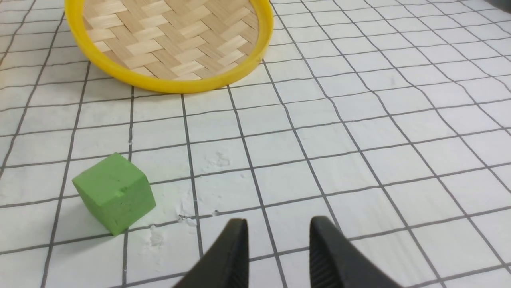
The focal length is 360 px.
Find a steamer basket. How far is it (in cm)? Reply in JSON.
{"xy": [176, 46], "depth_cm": 40.6}
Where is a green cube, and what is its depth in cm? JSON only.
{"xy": [112, 186], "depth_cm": 23.2}
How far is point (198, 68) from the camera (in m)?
0.39
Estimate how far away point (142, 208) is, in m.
0.25
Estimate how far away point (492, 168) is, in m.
0.30
